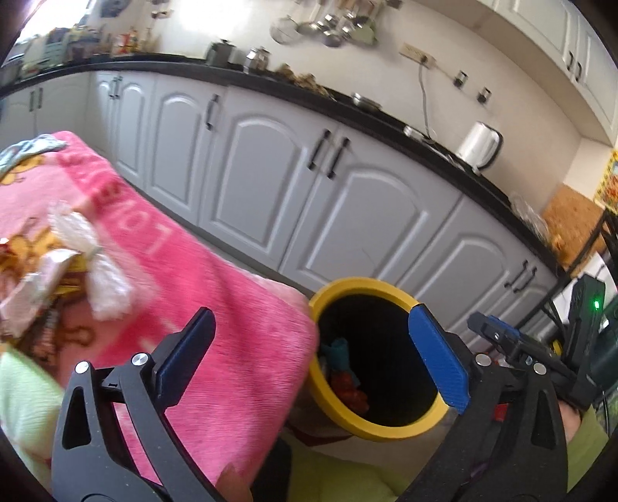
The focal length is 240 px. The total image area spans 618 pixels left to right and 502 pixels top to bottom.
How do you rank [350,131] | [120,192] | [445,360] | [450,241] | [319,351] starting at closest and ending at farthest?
[445,360], [120,192], [319,351], [350,131], [450,241]

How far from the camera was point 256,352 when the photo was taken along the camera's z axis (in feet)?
0.61

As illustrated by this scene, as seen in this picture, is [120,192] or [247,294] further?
[120,192]

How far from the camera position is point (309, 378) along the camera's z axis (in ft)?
0.78

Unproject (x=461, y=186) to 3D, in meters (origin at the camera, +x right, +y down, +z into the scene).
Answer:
(0.417, -0.162, 0.538)

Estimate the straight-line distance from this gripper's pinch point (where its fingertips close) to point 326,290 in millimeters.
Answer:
226

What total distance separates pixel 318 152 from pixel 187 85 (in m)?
0.56

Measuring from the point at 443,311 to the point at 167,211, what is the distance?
125.8cm

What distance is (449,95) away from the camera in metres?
0.82

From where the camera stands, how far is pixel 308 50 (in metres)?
0.91

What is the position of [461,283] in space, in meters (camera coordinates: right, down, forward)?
(0.522, 0.128, 0.685)

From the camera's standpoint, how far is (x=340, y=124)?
22.92 inches

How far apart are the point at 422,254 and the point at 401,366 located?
0.40m

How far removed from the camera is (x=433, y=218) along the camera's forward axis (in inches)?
24.53

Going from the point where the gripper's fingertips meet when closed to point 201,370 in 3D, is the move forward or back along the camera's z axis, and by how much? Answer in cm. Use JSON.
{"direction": "forward", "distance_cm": 2.3}

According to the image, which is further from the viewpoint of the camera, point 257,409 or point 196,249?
point 196,249

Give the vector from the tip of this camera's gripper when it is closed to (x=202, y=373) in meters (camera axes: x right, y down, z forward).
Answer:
(-0.083, 0.065, 0.022)

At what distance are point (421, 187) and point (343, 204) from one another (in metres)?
0.24

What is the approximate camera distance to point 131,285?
0.18 meters

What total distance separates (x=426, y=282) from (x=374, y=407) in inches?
18.64

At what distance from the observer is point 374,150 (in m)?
0.59

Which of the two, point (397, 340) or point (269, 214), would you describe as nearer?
point (397, 340)

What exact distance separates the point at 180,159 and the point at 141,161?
31.0 cm

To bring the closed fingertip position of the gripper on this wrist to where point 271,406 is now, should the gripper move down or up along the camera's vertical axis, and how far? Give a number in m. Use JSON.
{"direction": "down", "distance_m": 0.090}

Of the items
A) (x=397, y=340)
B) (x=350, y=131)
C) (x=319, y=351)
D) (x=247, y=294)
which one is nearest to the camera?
(x=247, y=294)

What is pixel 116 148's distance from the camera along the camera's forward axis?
90.1cm

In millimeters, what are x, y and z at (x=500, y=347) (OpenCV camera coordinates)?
(174, 92, 148)
